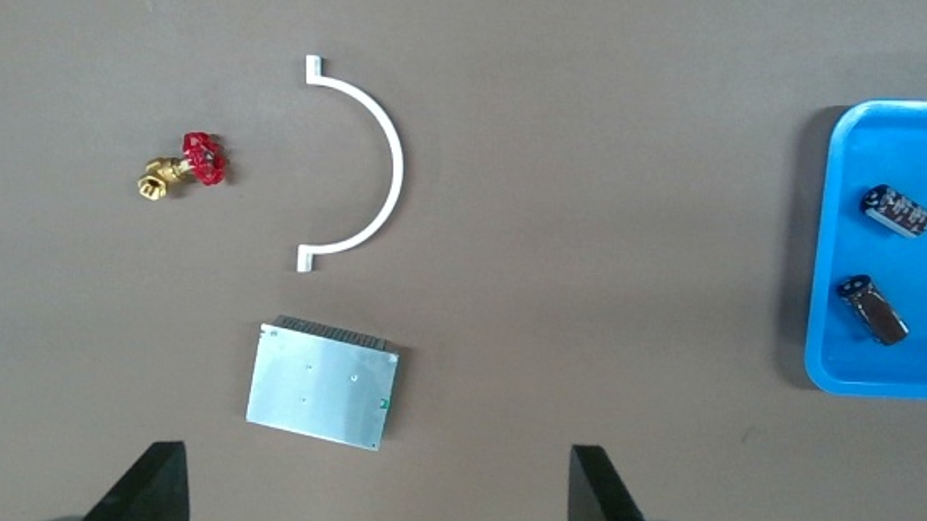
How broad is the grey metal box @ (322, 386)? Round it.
13 centimeters
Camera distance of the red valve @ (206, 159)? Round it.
58 centimeters
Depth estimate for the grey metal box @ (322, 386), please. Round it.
60 centimeters
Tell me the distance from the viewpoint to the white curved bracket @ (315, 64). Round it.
58 centimeters
